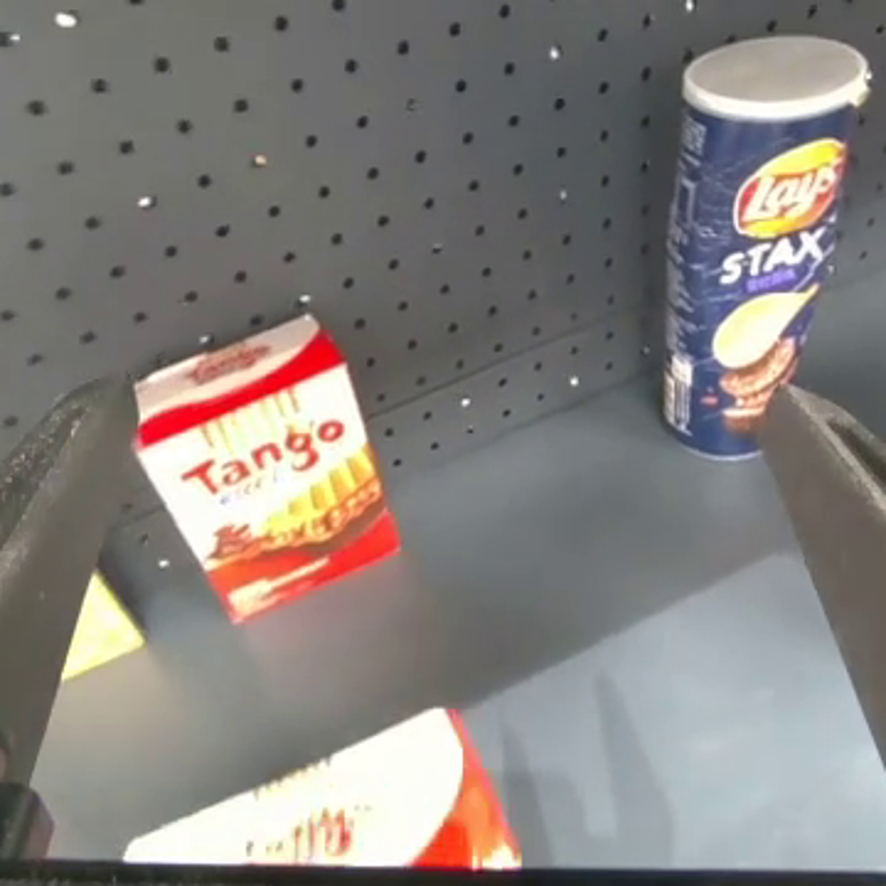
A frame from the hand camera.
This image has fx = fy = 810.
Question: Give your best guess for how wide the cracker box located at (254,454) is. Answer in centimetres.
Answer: I'd put it at 10 cm.

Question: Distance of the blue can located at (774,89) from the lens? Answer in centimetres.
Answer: The depth is 34 cm.

